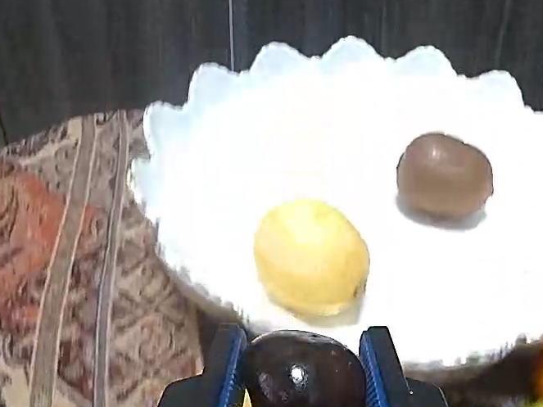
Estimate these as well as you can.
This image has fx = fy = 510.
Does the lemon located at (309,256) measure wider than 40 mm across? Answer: yes
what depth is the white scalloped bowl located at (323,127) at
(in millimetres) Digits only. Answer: 380
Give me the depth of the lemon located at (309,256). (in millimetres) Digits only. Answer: 234
